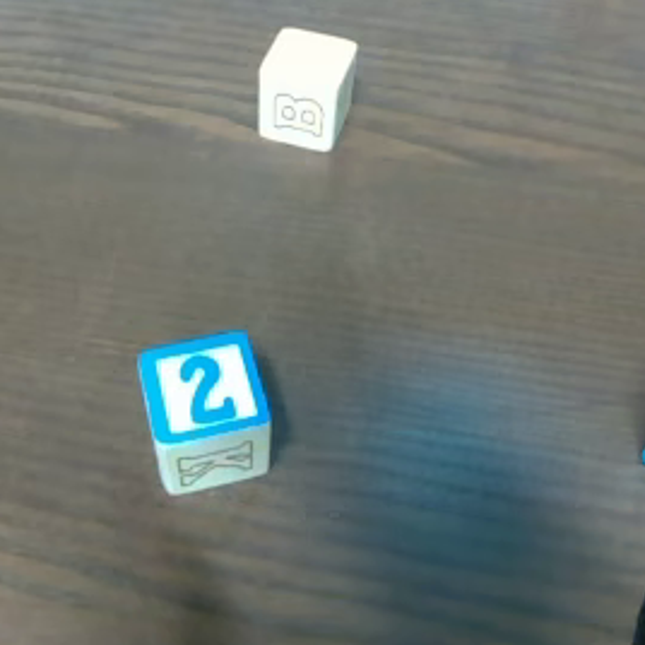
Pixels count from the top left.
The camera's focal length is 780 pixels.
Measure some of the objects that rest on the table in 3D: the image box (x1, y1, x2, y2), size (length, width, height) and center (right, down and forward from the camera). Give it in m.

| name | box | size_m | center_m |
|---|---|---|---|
| white block | [137, 332, 272, 496] | [0.031, 0.030, 0.032] | [-0.032, 0.027, 0.212] |

